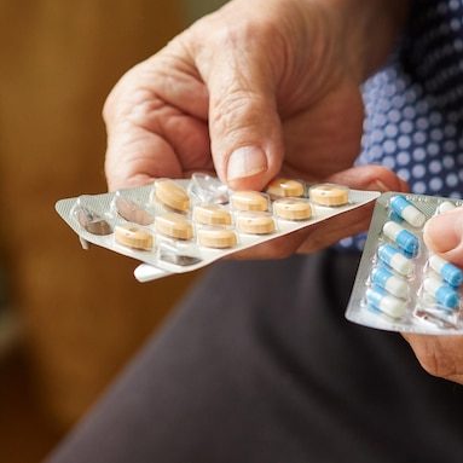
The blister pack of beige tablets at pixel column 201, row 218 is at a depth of 46.6cm.
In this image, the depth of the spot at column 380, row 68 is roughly 60.6cm.
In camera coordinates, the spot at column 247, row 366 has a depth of 53.9cm.
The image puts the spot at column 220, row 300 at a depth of 57.8cm.
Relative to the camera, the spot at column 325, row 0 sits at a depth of 56.3cm.
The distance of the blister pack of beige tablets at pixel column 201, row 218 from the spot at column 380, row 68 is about 16.9cm.
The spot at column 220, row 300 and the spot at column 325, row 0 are 13.9cm apart.
